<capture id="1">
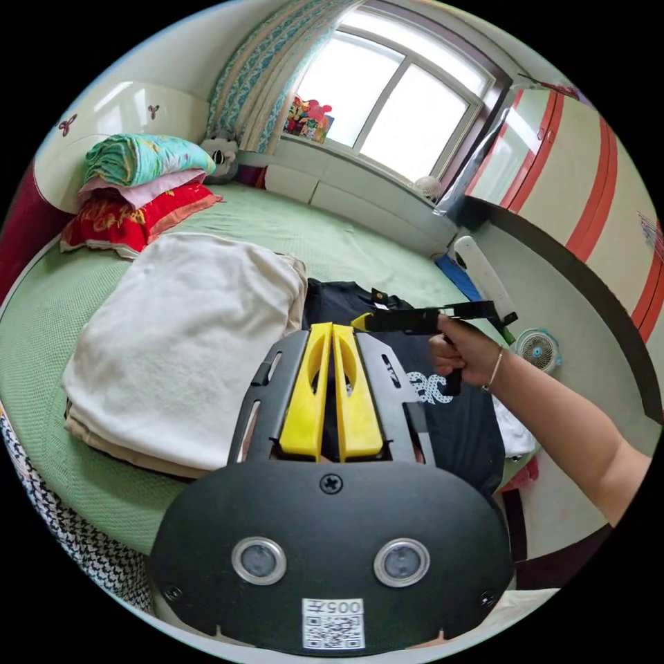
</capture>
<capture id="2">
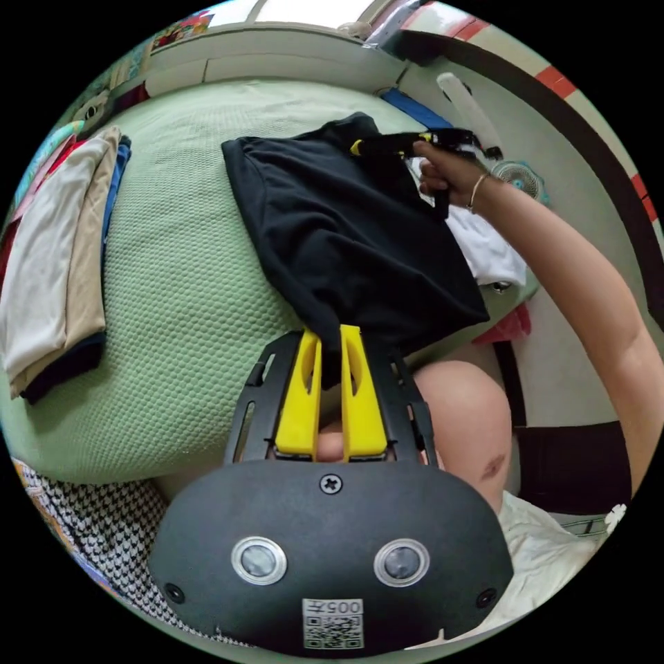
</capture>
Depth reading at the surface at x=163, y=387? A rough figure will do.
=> Approximately 142 mm.
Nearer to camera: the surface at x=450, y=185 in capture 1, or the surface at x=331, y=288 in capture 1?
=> The surface at x=331, y=288 in capture 1, by the look of it.
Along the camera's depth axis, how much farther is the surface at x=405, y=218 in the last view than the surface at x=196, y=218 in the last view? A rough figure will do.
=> My estimate is 44 mm.
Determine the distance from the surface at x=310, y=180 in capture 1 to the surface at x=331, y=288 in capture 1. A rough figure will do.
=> About 1196 mm.
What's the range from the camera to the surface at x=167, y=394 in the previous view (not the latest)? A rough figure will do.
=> 141 mm or so.
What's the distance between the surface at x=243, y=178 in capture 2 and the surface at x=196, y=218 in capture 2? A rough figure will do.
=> They're about 79 mm apart.
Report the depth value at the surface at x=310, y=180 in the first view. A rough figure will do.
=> Approximately 1129 mm.
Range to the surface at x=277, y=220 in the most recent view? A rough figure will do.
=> Estimated at 174 mm.
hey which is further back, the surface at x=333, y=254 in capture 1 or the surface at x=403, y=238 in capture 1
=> The surface at x=403, y=238 in capture 1 is deeper.
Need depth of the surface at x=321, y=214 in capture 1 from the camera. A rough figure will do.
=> Roughly 1146 mm.
